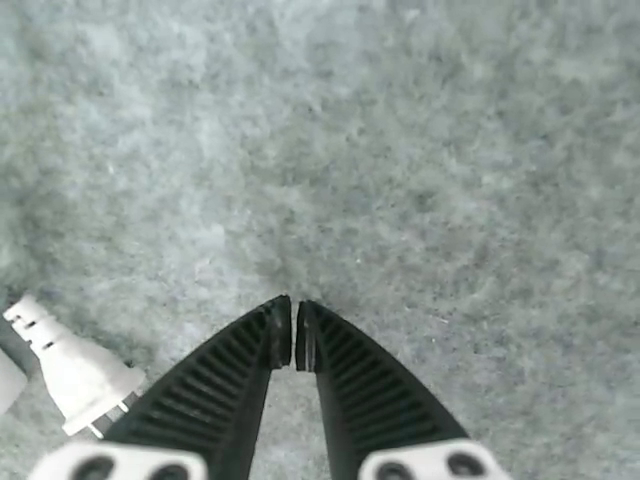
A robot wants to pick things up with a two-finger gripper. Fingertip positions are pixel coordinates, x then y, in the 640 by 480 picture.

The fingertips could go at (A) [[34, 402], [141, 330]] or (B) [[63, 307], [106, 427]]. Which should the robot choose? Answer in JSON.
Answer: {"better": "A", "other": "slips"}

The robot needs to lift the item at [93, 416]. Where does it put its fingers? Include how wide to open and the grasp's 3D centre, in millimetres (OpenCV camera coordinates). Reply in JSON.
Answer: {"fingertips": [[41, 405], [134, 332]], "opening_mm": 40, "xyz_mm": [-69, 37, 129]}

